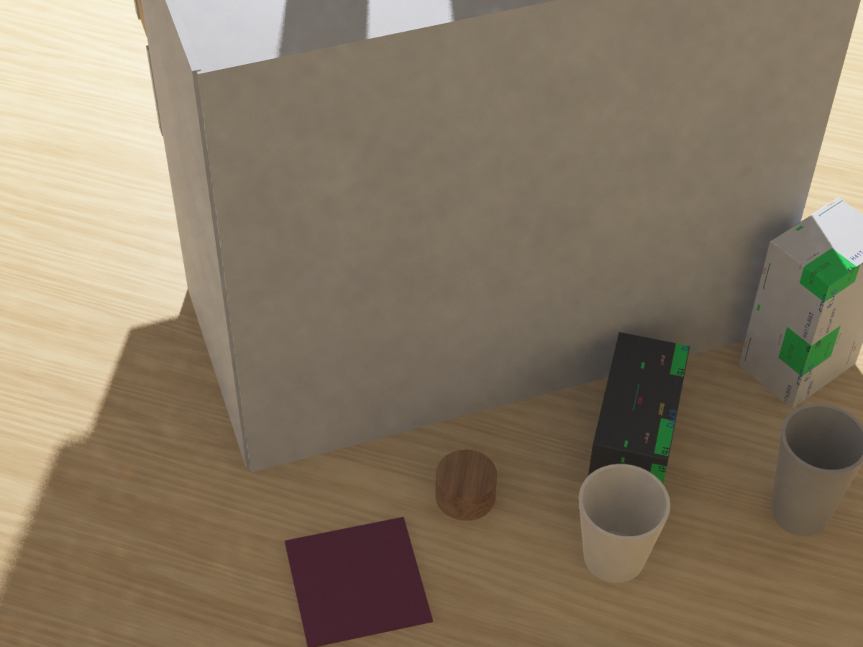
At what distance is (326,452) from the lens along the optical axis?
4.346 ft

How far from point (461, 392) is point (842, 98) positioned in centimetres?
60.8

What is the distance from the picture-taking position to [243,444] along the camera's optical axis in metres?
1.28

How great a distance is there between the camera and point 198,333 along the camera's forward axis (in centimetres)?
141.4

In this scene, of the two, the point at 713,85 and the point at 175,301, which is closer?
the point at 713,85

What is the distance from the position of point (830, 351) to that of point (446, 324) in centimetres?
35.0

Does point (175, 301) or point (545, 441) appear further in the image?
point (175, 301)

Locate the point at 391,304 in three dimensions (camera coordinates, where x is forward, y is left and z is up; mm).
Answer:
(1210, 32, 15)

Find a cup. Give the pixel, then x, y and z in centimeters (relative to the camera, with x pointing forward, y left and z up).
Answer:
(622, 513), at (125.4, -15.7, -15.7)

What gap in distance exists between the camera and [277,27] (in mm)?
1014

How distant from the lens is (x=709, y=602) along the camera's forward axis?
4.036 ft

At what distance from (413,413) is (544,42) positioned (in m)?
0.39

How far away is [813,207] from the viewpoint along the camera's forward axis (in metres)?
1.53

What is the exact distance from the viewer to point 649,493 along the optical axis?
4.013 feet

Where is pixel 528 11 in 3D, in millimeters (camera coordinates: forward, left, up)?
(1035, -66, 213)

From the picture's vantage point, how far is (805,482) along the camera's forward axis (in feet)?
3.96

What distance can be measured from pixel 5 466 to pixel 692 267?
61.5 cm

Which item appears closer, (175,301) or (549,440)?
(549,440)
